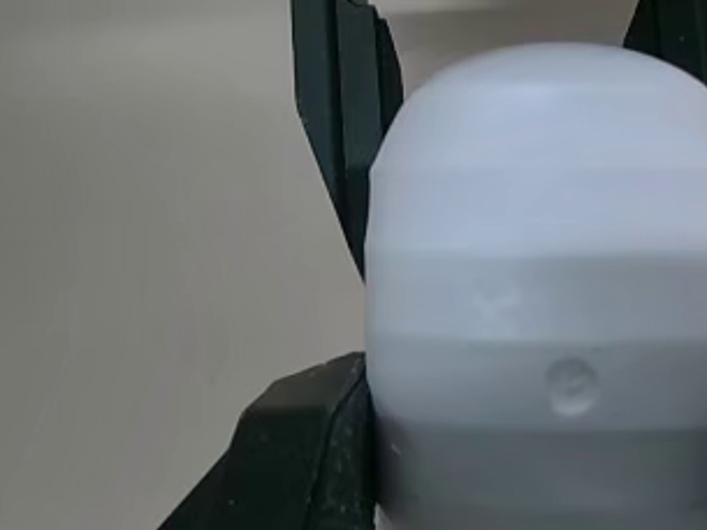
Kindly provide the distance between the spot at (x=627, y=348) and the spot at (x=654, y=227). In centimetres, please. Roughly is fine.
1

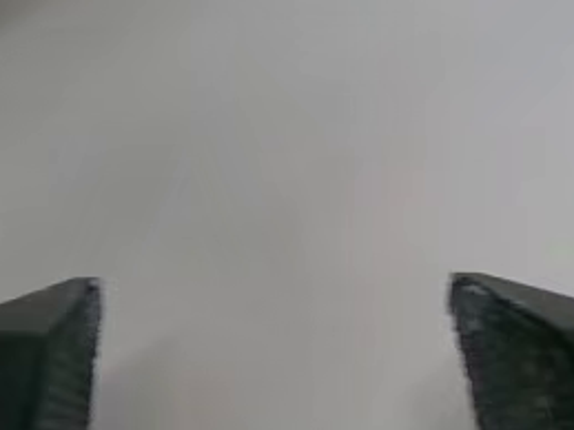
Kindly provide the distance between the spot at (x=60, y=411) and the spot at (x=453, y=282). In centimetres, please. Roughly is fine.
5

